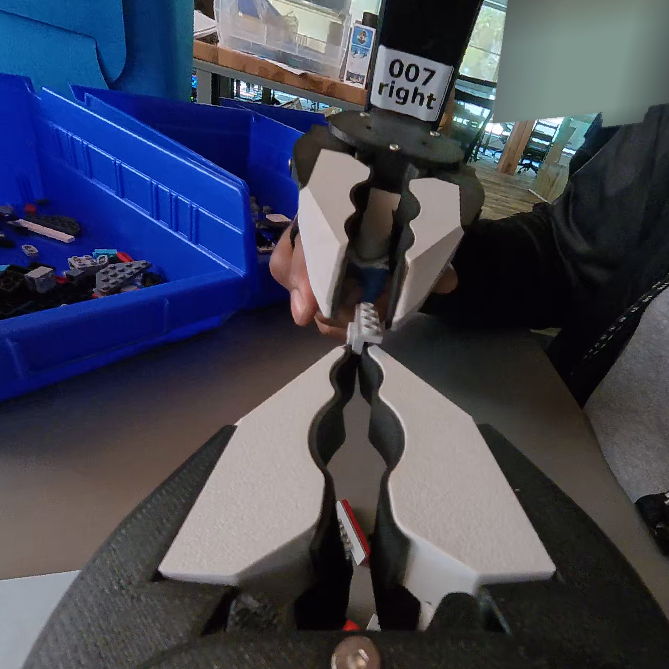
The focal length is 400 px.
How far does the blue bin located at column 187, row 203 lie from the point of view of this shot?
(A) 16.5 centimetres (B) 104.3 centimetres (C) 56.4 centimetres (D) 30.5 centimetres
(D) 30.5 centimetres
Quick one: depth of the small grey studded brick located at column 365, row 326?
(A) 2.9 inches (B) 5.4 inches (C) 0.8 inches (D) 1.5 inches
(B) 5.4 inches
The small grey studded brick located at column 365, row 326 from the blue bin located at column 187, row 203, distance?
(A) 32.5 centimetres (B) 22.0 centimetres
(B) 22.0 centimetres
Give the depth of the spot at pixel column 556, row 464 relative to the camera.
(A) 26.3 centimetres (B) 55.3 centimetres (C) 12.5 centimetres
(A) 26.3 centimetres
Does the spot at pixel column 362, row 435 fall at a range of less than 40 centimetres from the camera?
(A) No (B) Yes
(B) Yes
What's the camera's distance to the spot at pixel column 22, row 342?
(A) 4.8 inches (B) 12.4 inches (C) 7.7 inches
(C) 7.7 inches
